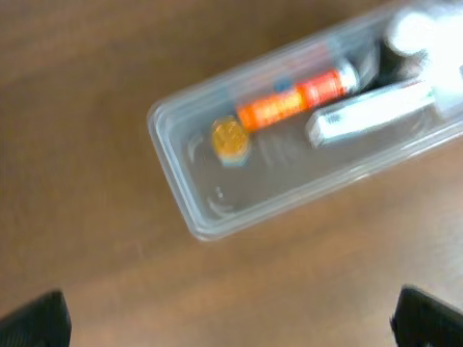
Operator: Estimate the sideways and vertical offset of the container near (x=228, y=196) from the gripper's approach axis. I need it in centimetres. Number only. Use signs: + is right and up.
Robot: [-0.9, -11.8]
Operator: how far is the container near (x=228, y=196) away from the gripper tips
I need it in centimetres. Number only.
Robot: 31.4
